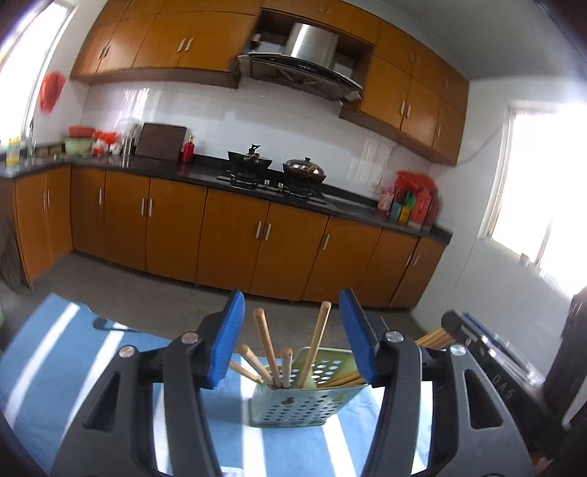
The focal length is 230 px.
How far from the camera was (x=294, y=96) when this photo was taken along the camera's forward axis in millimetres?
1547

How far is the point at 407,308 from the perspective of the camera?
1.875m

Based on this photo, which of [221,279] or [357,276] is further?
[357,276]

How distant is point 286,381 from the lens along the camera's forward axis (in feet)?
0.618

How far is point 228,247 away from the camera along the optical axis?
133.8 centimetres

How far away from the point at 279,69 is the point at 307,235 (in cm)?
113.7

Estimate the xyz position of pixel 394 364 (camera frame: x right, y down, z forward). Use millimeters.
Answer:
(37, 45, 67)

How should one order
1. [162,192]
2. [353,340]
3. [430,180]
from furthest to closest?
[430,180]
[162,192]
[353,340]

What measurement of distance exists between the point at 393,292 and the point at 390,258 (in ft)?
1.132

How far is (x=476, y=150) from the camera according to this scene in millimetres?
1341

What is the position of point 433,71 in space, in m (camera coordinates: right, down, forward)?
(1.212, -1.446, 1.236)

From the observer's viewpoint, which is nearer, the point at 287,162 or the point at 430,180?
the point at 287,162

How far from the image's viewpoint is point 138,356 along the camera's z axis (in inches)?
2.52

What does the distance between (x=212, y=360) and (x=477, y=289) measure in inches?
73.50

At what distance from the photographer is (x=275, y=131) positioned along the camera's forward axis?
1.631m

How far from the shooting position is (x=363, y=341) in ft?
0.269

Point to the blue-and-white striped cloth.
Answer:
(78, 357)

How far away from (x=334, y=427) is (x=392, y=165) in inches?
81.78
